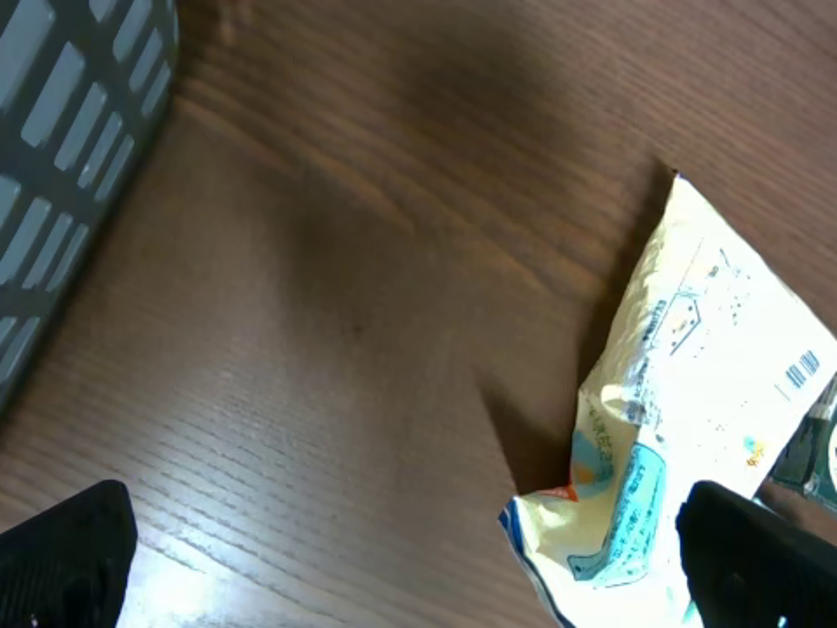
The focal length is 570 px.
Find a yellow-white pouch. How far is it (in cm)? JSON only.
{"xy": [721, 360], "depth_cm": 24.9}
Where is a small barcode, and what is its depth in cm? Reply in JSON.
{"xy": [806, 367], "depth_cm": 26.5}
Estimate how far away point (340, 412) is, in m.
0.26
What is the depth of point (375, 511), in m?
0.26
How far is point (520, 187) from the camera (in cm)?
28.6
